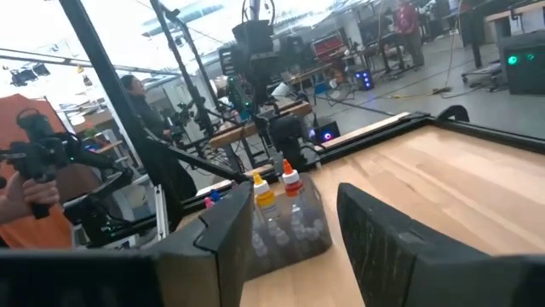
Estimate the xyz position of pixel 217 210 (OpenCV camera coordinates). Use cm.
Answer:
(-1.6, 1.7, 8.0)

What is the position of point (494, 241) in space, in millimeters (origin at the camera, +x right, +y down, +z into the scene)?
(256, 102, 314)

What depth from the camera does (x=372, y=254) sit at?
0.080 m

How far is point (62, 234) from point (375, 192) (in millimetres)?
2852

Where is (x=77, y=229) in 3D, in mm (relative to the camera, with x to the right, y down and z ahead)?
(-574, 227, 803)

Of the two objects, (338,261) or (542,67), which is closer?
(338,261)

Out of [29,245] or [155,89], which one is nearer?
[29,245]

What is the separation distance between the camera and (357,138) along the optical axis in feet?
2.586

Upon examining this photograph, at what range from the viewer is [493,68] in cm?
311.6

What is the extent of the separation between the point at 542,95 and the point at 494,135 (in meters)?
2.879

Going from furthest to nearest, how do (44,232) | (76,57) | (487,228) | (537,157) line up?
(76,57) > (44,232) > (537,157) > (487,228)

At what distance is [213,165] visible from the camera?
746mm

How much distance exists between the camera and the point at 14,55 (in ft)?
10.804

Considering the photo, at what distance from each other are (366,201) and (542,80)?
350.1 cm

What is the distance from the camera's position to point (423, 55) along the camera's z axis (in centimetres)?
445.6

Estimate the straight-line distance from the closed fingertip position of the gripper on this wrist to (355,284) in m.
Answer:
0.281

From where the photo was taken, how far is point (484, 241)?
0.319 metres

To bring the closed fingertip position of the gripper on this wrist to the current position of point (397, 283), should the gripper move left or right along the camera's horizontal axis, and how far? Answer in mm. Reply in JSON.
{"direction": "right", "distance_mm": 21}

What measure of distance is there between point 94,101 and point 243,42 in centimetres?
403.4

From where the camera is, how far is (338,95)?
4624 millimetres

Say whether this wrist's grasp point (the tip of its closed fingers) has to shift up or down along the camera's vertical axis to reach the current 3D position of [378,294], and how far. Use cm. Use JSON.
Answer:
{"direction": "down", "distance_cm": 2.2}

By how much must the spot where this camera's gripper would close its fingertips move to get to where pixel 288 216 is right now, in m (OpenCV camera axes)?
(0.014, 0.078, 0.312)

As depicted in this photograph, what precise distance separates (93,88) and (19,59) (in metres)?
0.800

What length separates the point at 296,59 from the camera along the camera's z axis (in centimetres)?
59.1

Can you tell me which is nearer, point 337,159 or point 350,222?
point 350,222

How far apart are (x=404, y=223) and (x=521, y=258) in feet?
0.113

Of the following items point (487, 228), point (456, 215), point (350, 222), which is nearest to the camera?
point (350, 222)
